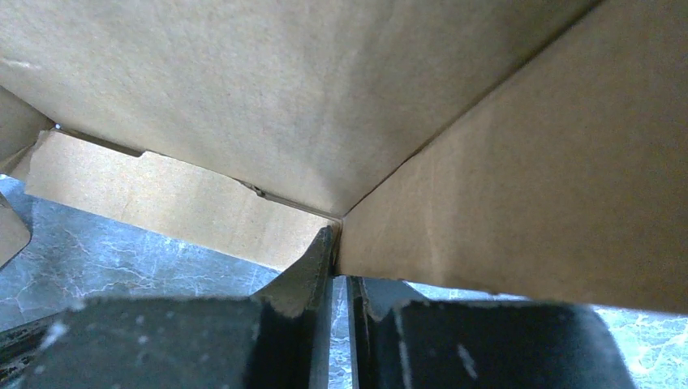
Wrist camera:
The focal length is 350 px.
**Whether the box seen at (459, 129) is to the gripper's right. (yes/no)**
Yes

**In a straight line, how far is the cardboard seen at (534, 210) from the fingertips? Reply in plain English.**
The separation between the fingertips and the cardboard seen at (534, 210) measures 10.7 cm.

